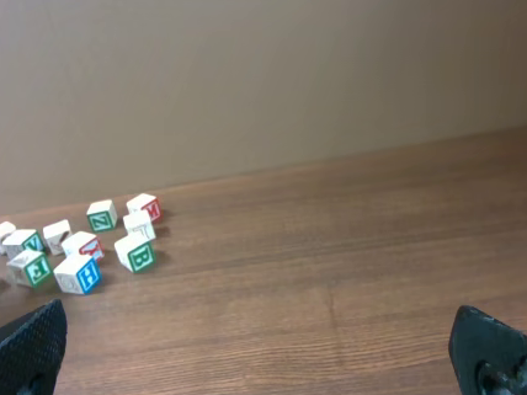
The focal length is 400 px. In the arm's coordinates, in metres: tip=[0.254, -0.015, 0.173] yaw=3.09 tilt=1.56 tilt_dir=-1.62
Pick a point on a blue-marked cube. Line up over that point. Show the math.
Blue-marked cube: at (78, 272)
Spot straight below the gripper: below the image
Gap right in the image ≈ -0.216 m
Gap up in the image ≈ 0.259 m
Image right, in the arm's axes = (cos(yaw), sin(yaw)) = (cos(3.09), sin(3.09)) = (-0.999, 0.052)
Image up, in the arm's axes = (-sin(yaw), cos(yaw)) = (-0.052, -0.999)
Move = gap right · image right + gap up · image up = -0.216 · (-0.999, 0.052) + 0.259 · (-0.052, -0.999) = (0.202, -0.270) m
New position = tip + move = (0.254, -0.015) + (0.202, -0.270) = (0.456, -0.285) m
Distance to move = √(0.202² + (-0.270)²) = 0.337 m
Lined up already (within 0.02 m)? 0.337 ≥ 0.02, so no
